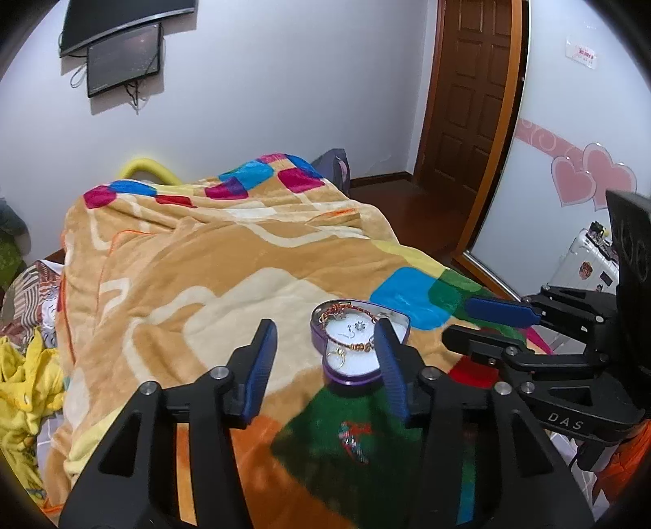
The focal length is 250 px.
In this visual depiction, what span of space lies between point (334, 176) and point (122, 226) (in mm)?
1184

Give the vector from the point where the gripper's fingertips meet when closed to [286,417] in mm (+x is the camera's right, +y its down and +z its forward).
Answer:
(-34, 100, 55)

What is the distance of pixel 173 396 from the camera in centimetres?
6.6

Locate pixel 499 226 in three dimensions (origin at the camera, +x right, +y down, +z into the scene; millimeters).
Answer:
(839, -173, 991)

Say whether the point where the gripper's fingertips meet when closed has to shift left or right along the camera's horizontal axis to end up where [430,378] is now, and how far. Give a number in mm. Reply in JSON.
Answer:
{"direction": "right", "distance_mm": 35}

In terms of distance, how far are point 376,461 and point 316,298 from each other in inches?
7.82

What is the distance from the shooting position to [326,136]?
59.65 inches

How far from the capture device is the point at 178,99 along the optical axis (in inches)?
35.10

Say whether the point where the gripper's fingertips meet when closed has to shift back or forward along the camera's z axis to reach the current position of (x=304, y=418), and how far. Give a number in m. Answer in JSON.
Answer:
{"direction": "forward", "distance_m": 0.056}

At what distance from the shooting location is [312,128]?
1425mm

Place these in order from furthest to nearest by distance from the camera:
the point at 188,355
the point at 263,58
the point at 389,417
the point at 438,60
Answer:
1. the point at 438,60
2. the point at 263,58
3. the point at 188,355
4. the point at 389,417

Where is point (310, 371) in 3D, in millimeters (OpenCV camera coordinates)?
(-15, 104, 223)

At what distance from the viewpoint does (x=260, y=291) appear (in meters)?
0.304

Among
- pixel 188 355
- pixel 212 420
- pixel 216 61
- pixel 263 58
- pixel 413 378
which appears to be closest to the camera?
pixel 212 420

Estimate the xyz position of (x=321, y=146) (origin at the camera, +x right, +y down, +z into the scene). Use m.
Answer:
(-0.031, -0.772, 1.549)

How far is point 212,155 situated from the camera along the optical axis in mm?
1198

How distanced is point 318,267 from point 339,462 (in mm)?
247

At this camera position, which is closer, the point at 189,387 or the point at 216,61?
the point at 189,387

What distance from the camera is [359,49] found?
1180 millimetres

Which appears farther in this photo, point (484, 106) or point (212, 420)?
point (484, 106)

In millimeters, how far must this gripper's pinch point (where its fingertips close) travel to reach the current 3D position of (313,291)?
182

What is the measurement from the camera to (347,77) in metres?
1.296

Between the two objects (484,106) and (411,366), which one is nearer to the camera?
(411,366)

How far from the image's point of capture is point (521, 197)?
0.834 metres

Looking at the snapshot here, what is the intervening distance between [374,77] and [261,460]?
193.6 centimetres

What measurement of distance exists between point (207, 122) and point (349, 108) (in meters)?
0.929

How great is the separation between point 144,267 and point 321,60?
1.495 m
